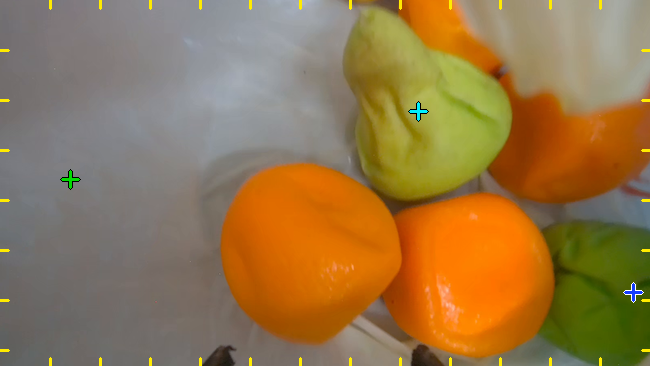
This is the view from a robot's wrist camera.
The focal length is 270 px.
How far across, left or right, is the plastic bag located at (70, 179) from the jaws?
14.2 centimetres to the left
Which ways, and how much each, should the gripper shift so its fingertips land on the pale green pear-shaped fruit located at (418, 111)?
4.2 centimetres to the right, 7.0 centimetres up, 5.7 centimetres forward
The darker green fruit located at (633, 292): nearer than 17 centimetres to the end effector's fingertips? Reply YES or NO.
YES
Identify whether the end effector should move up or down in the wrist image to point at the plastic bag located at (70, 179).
up
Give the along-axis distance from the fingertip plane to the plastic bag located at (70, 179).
about 8.5 centimetres
